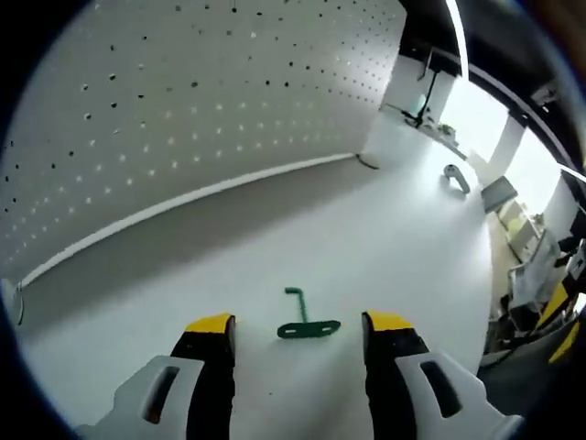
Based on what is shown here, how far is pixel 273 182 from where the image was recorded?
0.835 ft

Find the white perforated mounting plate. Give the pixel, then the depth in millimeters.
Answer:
[183,110], 131 millimeters

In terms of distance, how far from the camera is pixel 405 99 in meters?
3.317

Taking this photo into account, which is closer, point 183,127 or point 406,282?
point 183,127

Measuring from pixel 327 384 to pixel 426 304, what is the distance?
134mm

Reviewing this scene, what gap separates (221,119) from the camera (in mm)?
165

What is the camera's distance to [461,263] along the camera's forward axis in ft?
0.715

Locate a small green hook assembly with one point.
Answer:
(307, 322)

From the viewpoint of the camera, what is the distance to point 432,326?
0.143 meters

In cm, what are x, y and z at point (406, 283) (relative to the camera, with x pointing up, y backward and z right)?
(-6.4, -17.8, 11.9)

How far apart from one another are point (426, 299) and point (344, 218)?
13.8cm

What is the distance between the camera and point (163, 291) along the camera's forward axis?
12.5cm

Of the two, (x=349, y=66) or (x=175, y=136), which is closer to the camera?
(x=175, y=136)

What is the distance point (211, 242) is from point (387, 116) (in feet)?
5.128

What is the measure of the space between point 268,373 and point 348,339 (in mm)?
67

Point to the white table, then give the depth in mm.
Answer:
(385, 228), 235 mm

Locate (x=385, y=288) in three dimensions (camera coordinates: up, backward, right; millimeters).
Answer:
(-63, -170, 88)

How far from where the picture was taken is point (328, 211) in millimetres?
235

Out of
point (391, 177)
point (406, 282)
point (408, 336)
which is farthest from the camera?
point (391, 177)

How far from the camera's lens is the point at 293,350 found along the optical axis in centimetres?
11.9
